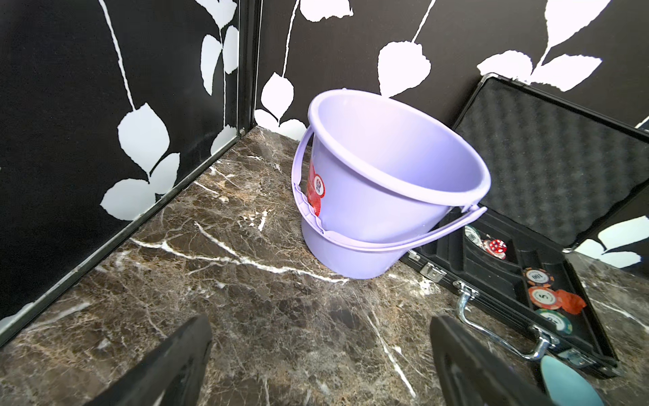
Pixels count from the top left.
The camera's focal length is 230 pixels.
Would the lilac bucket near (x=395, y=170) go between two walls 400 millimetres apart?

yes

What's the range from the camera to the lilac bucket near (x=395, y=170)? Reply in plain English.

356 millimetres or so.

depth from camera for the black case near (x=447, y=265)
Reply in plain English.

Maybe 331 millimetres.

